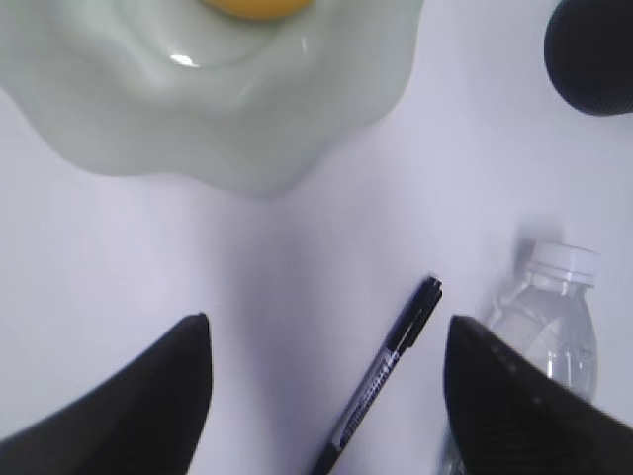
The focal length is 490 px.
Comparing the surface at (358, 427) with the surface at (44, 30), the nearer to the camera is the surface at (44, 30).
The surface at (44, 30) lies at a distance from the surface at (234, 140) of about 4.0 inches.
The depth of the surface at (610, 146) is 11.8 inches.
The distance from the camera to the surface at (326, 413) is 11.4 inches.
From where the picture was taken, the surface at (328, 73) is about 10.6 inches away.
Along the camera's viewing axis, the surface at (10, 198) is 9.9 inches out.
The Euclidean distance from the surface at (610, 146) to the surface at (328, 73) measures 7.0 inches.
